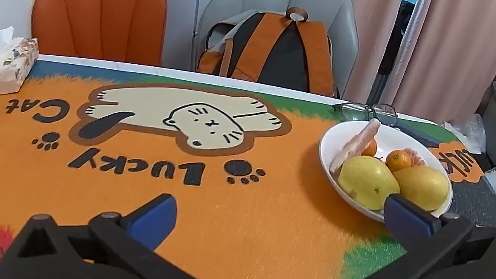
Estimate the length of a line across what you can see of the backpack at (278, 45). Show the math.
Physical size ~ 34.5 cm
Endpoints: (209, 32), (331, 55)
Size in the image = sqrt((331 - 209)**2 + (55 - 32)**2) = 124 px
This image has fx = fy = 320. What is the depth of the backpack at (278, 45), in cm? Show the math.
Distance = focal length * physical size / size in the image = 320 * 34.5 / 124 = 89.0 cm
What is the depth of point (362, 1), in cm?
151.7
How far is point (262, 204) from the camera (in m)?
0.368
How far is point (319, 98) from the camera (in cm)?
61.3
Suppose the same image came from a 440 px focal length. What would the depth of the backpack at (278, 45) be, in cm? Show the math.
Distance = focal length * physical size / size in the image = 440 * 34.5 / 124 = 122.4 cm
